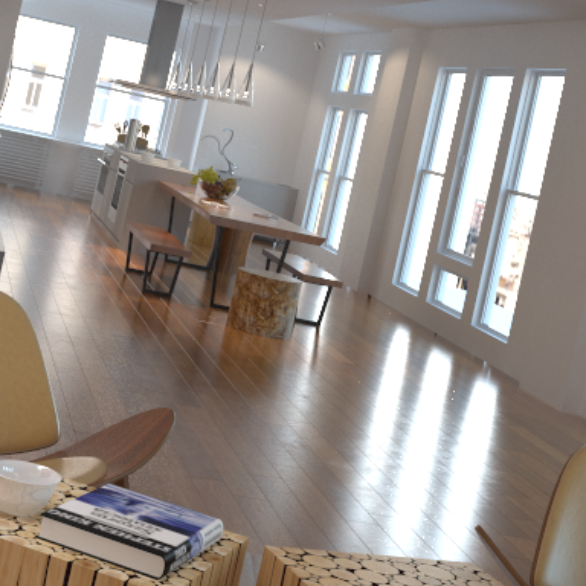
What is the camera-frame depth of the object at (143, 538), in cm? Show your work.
Edges: (54, 507), (200, 553)
Physical size parallel to the image plane ≈ 31.5 cm
Apparent size = √((200 − 54)² + (553 − 507)²) = 153 px
Focal length ≈ 1350 px
Depth = focal length × physical size ÷ apparent size = 1350 × 31.5 ÷ 153 = 277.9 cm
